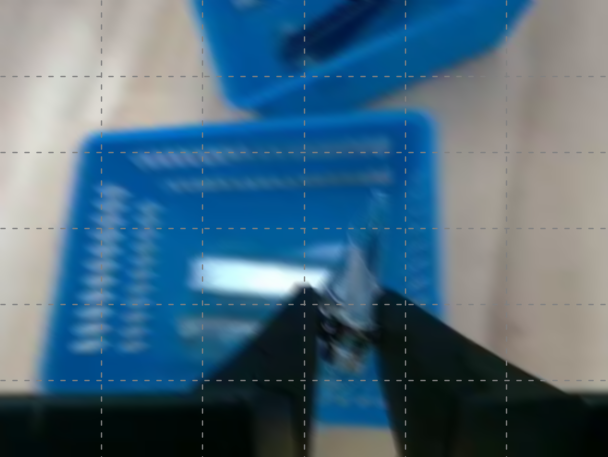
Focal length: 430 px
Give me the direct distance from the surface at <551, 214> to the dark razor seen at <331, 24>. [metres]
0.144m
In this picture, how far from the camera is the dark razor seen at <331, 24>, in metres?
0.224m
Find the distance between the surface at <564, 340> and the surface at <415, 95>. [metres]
0.138m
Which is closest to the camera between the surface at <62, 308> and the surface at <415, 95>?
the surface at <62, 308>
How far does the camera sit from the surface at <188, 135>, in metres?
0.185m
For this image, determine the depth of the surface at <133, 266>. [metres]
0.209m
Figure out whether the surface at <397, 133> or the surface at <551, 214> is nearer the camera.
the surface at <397, 133>
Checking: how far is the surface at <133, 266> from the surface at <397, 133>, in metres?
0.137m
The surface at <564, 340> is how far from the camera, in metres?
0.184m
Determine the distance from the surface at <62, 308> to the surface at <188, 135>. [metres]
0.087m
